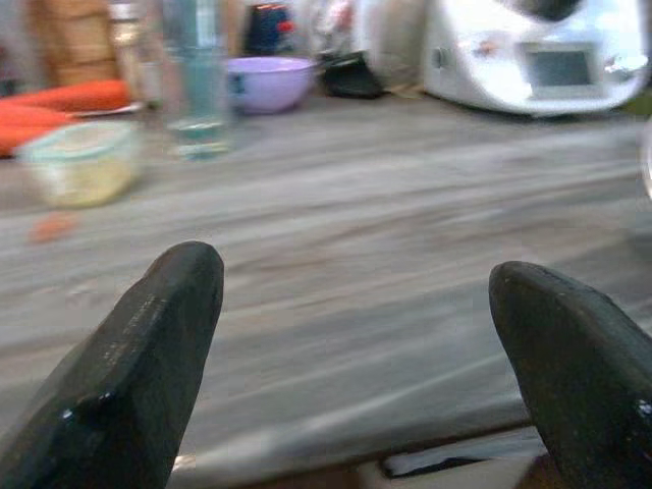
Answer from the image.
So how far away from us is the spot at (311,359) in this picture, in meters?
0.179 meters
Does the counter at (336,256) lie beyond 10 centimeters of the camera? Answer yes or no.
yes
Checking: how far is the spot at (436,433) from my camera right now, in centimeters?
15.4 centimeters
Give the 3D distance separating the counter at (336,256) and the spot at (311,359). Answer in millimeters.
84 millimeters
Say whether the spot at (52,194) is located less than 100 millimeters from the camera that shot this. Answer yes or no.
no
